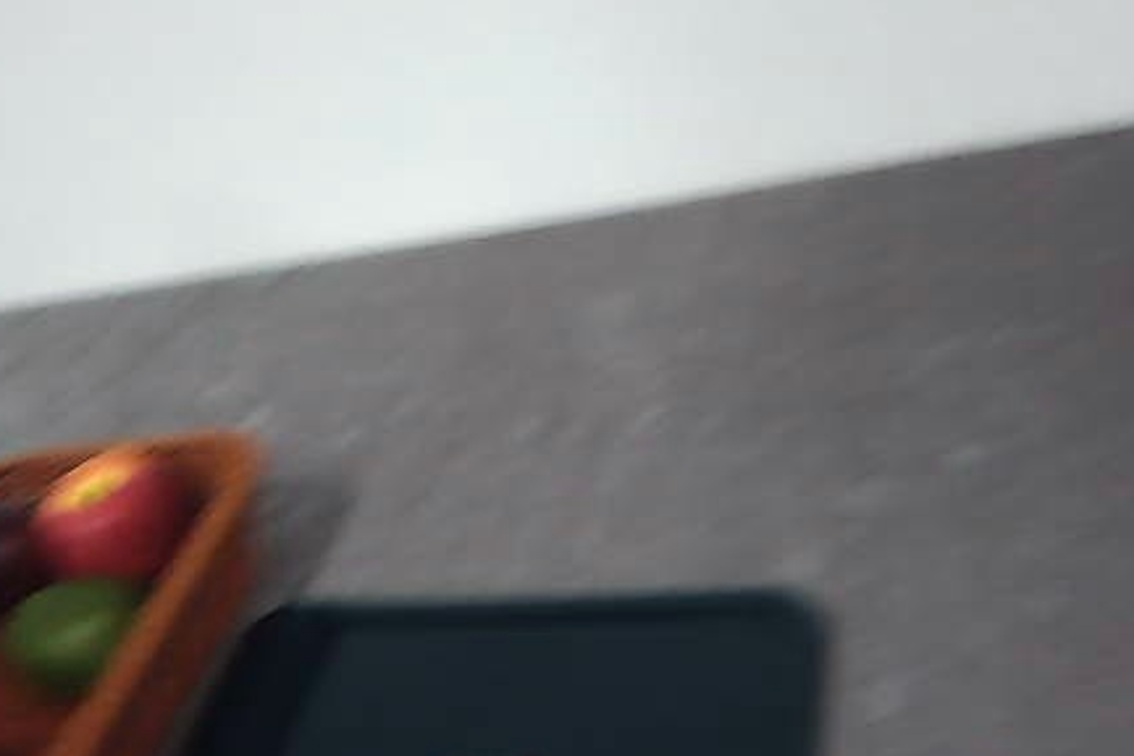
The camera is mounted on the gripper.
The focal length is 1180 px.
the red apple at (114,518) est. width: 7 centimeters
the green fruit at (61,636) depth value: 52 centimeters
